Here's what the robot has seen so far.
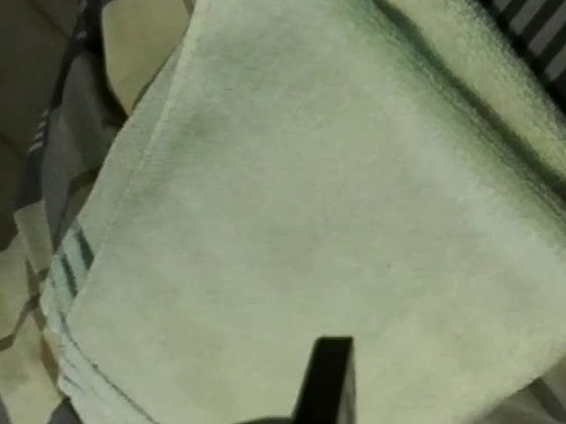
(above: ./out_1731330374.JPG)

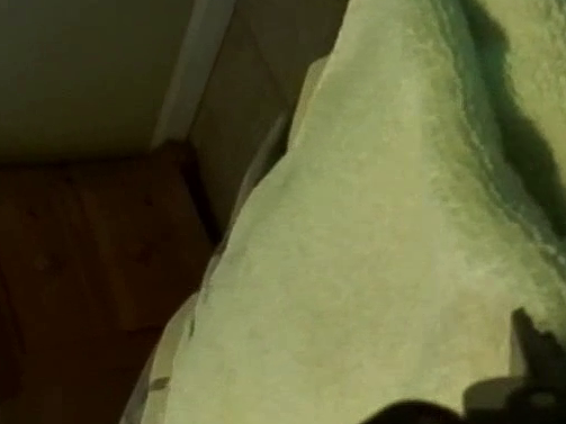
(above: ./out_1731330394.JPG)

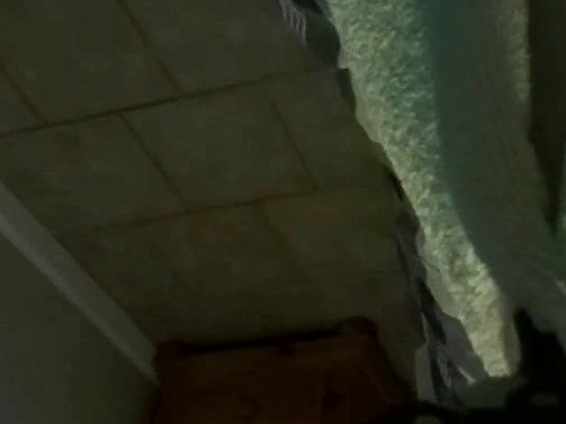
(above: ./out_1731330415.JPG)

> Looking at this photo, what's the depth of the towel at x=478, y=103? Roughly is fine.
15 centimeters.
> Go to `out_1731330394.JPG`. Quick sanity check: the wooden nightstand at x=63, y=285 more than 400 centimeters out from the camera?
No.
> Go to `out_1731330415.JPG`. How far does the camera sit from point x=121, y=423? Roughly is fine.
233 centimeters.
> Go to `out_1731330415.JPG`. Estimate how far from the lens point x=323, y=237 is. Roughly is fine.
206 centimeters.
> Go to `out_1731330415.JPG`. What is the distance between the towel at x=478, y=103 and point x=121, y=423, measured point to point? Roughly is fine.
231 centimeters.
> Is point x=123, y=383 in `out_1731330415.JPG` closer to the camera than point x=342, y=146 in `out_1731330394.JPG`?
No.
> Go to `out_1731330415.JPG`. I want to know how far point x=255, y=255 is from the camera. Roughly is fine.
217 centimeters.
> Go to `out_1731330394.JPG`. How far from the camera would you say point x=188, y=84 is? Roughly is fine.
236 centimeters.
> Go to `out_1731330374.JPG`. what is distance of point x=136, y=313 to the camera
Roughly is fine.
46 centimeters.
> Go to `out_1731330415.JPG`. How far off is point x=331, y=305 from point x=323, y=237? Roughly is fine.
29 centimeters.
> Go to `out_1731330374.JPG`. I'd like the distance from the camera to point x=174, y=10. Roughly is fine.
46 centimeters.
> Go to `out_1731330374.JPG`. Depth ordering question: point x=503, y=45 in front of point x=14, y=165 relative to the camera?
Yes.
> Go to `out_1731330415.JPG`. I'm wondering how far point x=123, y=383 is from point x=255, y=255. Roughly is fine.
56 centimeters.
